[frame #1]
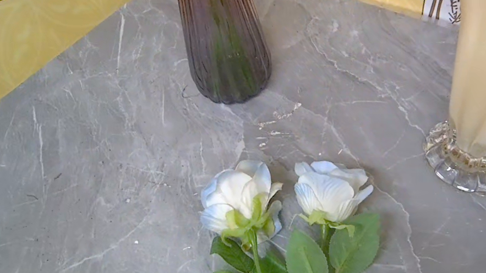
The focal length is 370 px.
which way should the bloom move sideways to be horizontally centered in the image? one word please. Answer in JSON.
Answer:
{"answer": "left"}
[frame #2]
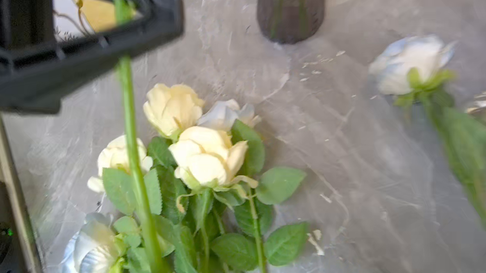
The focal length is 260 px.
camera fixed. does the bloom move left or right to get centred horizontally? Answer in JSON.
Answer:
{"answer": "left"}
